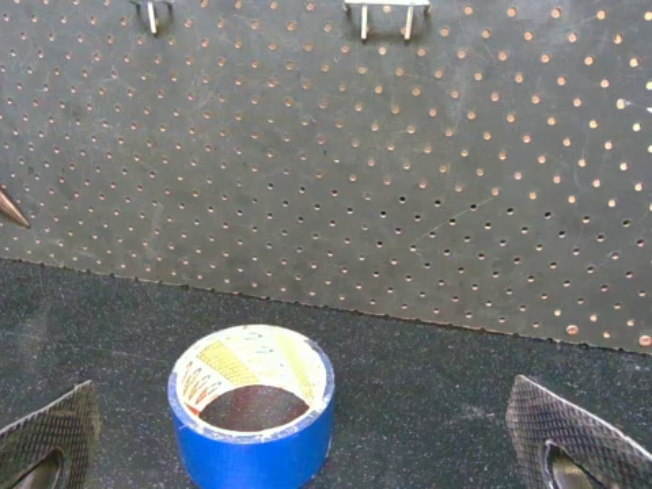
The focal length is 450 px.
<question>Work out which of pixel x=160, y=269 and pixel x=68, y=338 is closer to the camera.
A) pixel x=160, y=269
B) pixel x=68, y=338</question>
<answer>B</answer>
<question>Work out which of pixel x=501, y=167 and pixel x=232, y=251 is closer to the camera.
A) pixel x=232, y=251
B) pixel x=501, y=167</question>
<answer>B</answer>
<question>Range to pixel x=511, y=315?
A) 14 inches
B) 10 inches
C) 7 inches
D) 5 inches</question>
<answer>A</answer>
<question>Please give distance of pixel x=232, y=251 from pixel x=68, y=338.
A) 6 inches
B) 10 inches</question>
<answer>A</answer>
<question>Need depth of pixel x=166, y=275 from the camera.
A) 5 inches
B) 16 inches
C) 9 inches
D) 28 inches</question>
<answer>B</answer>
<question>I want to know how far pixel x=52, y=137 is from the camera.
A) 27 inches
B) 15 inches</question>
<answer>B</answer>
